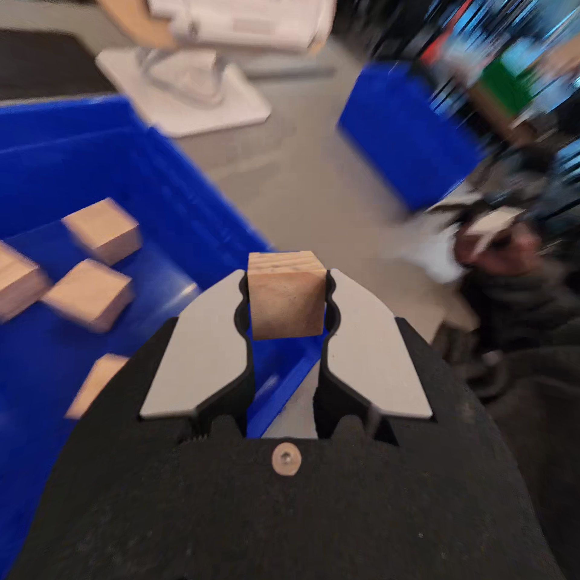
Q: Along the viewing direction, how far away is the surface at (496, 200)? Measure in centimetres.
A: roughly 39.0cm
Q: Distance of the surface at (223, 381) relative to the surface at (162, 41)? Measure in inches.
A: roughly 13.2in
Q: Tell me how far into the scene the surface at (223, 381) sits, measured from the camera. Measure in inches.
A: roughly 2.7in
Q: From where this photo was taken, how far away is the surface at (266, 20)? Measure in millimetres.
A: roughly 296mm
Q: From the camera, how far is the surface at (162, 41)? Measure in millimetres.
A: roughly 237mm
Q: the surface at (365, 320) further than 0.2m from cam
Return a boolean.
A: false
